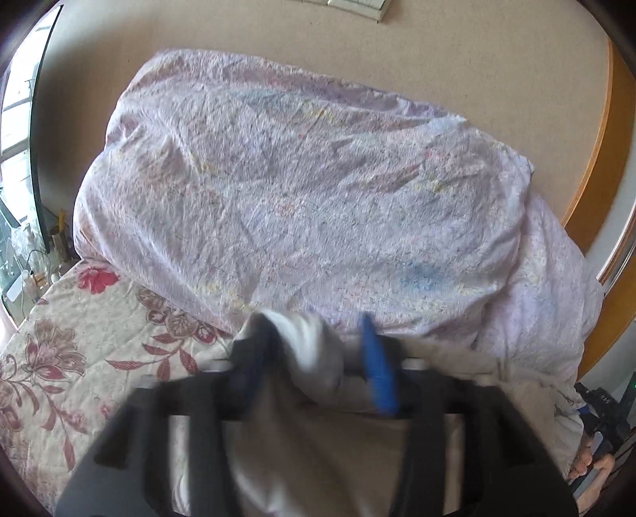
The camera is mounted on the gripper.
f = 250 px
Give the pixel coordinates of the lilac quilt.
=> 301,191
